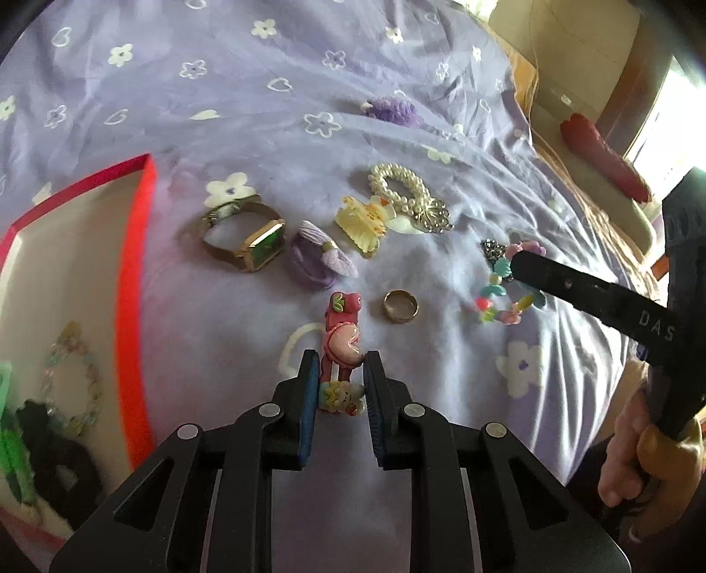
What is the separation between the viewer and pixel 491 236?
23.7cm

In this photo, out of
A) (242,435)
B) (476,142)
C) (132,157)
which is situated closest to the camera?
(242,435)

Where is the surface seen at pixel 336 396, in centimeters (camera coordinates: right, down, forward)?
(-0.2, 4.5, 10.9)

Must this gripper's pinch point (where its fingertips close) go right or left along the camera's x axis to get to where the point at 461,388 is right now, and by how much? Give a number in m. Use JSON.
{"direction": "right", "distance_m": 0.070}

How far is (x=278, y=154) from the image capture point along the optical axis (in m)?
0.23

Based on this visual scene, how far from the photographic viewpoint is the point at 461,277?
7.64 inches

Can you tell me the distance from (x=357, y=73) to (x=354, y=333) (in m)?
0.49

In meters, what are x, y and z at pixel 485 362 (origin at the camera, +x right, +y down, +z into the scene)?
(0.093, 0.047, 0.153)

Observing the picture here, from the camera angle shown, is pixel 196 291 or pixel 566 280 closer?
pixel 566 280

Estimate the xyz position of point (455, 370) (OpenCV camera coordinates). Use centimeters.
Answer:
(6.8, 4.8, 14.6)

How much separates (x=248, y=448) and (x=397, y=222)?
19.9cm

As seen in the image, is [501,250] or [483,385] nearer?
[483,385]

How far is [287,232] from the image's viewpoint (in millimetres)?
186

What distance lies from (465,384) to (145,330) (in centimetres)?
18.8

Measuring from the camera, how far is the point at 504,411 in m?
0.13

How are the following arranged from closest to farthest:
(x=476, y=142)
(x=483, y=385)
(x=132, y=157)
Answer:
(x=483, y=385), (x=132, y=157), (x=476, y=142)

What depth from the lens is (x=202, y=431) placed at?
0.223ft

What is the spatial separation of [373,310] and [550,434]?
5.96 inches

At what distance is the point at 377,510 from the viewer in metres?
0.09

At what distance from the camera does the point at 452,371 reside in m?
0.14

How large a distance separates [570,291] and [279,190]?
0.21 metres

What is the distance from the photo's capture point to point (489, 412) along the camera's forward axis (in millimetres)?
131

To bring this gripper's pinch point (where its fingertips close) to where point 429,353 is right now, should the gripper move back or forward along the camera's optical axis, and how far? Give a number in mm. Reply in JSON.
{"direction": "forward", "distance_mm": 21}

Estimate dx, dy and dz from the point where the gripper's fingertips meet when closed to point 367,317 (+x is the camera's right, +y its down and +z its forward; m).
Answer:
(0.017, -0.019, 0.032)

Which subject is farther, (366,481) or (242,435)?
(366,481)

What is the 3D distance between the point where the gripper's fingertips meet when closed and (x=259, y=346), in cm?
4.4

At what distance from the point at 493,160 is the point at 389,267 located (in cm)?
34.5
